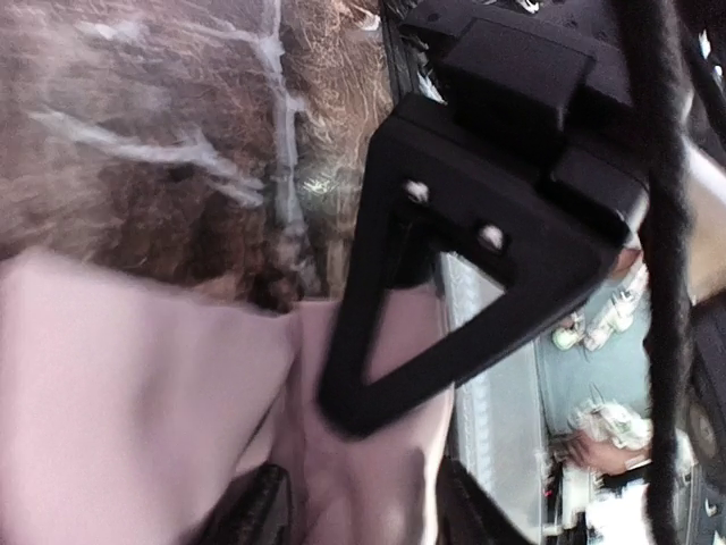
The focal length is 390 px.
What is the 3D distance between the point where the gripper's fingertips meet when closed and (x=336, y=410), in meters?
0.021

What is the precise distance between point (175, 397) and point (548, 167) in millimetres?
92

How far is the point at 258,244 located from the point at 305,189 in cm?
3.5

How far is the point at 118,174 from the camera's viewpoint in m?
0.079

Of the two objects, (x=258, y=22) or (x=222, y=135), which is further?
(x=258, y=22)

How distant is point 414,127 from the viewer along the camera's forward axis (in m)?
0.082

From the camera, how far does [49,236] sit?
0.063 metres

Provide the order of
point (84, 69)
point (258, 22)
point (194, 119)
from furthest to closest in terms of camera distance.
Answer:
point (258, 22), point (194, 119), point (84, 69)

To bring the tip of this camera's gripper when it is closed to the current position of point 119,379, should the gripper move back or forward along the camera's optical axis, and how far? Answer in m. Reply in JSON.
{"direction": "back", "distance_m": 0.025}

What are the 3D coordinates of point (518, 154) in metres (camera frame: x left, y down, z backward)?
(-0.035, -0.025, -0.074)

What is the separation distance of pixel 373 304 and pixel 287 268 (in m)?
0.040

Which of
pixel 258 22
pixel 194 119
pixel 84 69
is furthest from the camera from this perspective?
pixel 258 22

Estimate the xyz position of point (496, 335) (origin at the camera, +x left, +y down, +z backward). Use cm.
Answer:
(-2.9, 1.2, -7.5)

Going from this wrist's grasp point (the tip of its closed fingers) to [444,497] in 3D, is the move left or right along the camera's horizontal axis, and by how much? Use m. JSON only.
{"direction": "right", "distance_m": 0.021}

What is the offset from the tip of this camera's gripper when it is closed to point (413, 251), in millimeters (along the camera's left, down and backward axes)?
(-13, -60, -5)

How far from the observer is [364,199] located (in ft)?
0.307

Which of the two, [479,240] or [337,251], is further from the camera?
[337,251]

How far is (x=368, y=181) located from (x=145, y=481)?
8.4 cm

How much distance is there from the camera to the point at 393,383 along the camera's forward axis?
0.089 m

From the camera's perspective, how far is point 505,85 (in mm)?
63

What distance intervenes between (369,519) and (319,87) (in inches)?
6.56

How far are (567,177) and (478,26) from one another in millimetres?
35

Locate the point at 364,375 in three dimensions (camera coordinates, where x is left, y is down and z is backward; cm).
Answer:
(-0.3, 2.5, -9.4)

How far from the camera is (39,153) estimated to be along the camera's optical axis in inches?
2.42

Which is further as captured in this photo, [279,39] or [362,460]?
[279,39]

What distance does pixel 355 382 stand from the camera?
0.310ft

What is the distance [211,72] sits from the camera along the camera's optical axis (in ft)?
0.356
